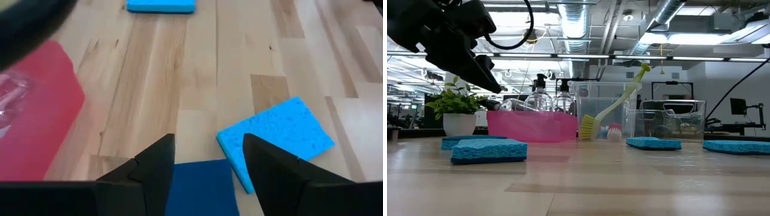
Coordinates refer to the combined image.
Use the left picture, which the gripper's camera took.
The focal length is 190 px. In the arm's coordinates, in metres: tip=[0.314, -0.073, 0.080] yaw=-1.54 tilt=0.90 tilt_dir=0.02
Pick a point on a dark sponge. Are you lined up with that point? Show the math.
Dark sponge: at (200, 187)
Spot straight below the gripper: (204, 175)
Offset right in the image ≈ -0.003 m
Offset up in the image ≈ -0.010 m
Image right, in the arm's axes = (cos(yaw), sin(yaw)) = (cos(-1.54), sin(-1.54)) = (0.031, -1.000)
Image up, in the arm's axes = (-sin(yaw), cos(yaw)) = (1.000, 0.031)
Move = offset right × image right + offset up × image up = -0.003 × (0.031, -1.000) + (-0.010) × (1.000, 0.031) = (-0.010, 0.003) m
New position = tip + move = (0.314, -0.073) + (-0.010, 0.003) = (0.304, -0.070) m
Length of the move = √((-0.010)² + 0.003²) = 0.010 m
Lined up (within 0.02 m)? 0.010 < 0.02, so yes
